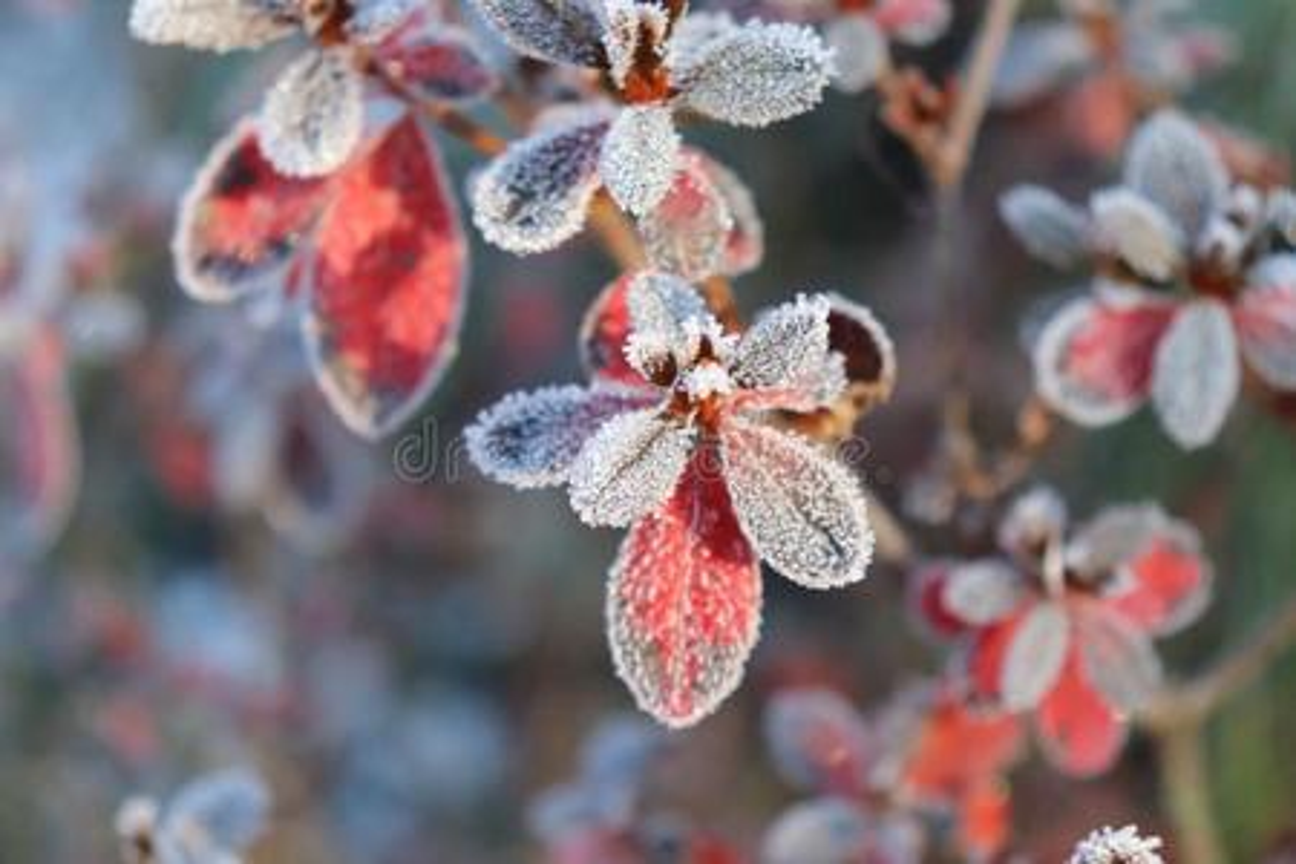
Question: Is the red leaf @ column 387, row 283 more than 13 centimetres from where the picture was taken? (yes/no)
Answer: yes

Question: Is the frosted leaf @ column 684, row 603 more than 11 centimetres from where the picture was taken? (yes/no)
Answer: yes

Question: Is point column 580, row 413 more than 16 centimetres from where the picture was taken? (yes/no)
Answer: yes

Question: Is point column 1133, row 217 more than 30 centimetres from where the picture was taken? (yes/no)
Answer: no

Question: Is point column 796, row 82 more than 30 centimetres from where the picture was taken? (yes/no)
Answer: no

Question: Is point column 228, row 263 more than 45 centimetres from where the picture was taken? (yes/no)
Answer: no

